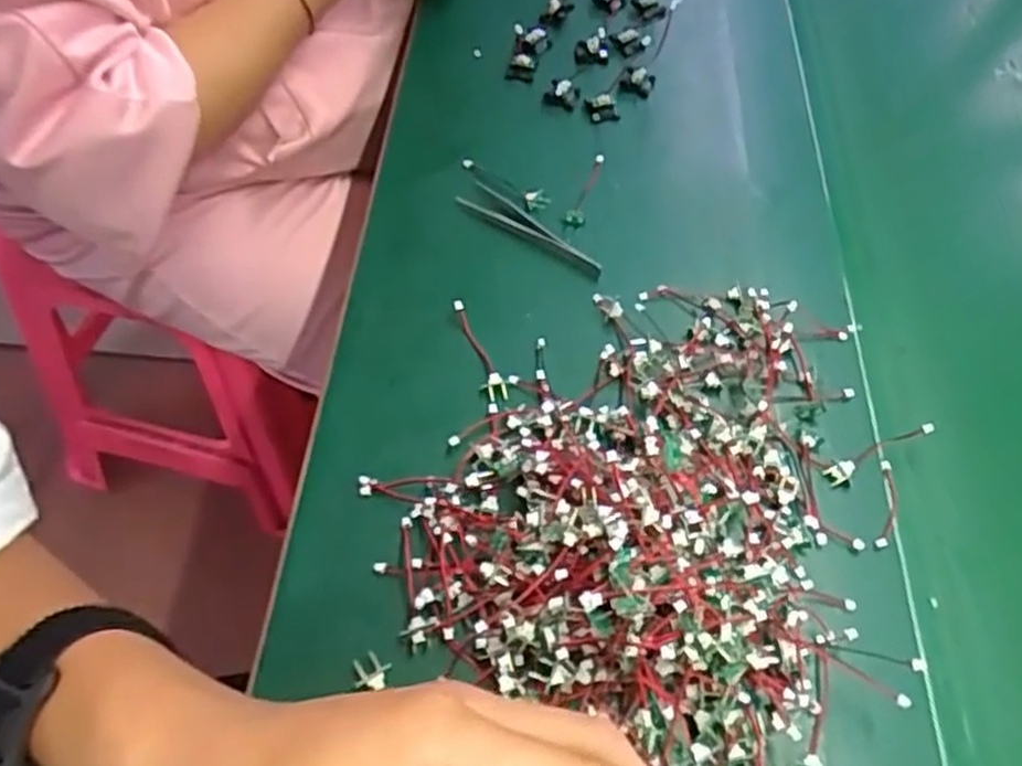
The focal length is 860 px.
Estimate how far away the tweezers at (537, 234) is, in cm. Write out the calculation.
Edge pixels: (457, 196), (599, 275)
True size parallel to the image plane ≈ 10.0 cm
Size in the image = √((599 − 457)² + (275 − 196)²) = 162 px
Depth = focal length × true size / size in the image = 860 × 10.0 / 162 = 53.1 cm
